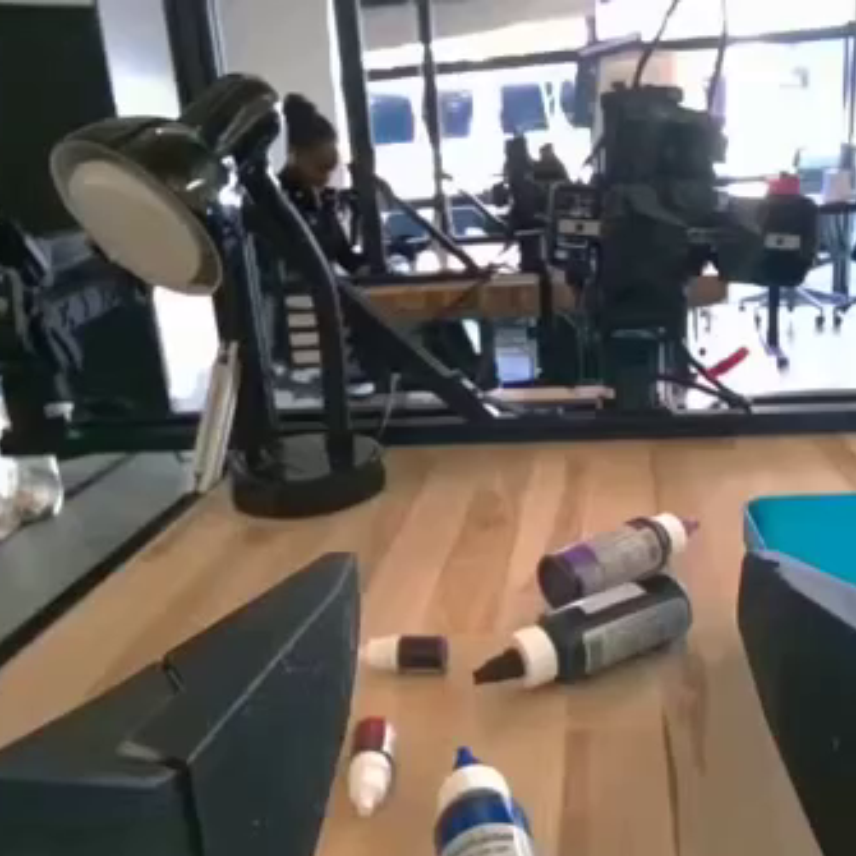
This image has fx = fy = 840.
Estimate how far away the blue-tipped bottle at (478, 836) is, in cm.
30.1
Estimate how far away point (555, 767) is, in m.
0.355
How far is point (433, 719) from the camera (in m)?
0.394
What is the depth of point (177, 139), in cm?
53.1
